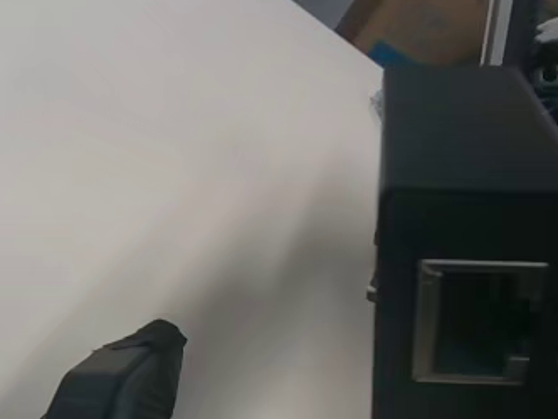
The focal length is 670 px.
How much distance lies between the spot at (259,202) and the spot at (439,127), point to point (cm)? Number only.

22.8

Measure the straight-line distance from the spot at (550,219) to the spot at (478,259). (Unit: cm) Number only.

0.8

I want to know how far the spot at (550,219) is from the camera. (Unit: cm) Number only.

6.5

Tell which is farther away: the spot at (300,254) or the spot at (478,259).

spot at (300,254)

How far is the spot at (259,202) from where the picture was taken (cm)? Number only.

31.1

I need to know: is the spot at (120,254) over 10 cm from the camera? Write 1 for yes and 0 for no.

1

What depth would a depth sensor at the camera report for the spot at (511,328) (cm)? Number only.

6.8

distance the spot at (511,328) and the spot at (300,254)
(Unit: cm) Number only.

22.8

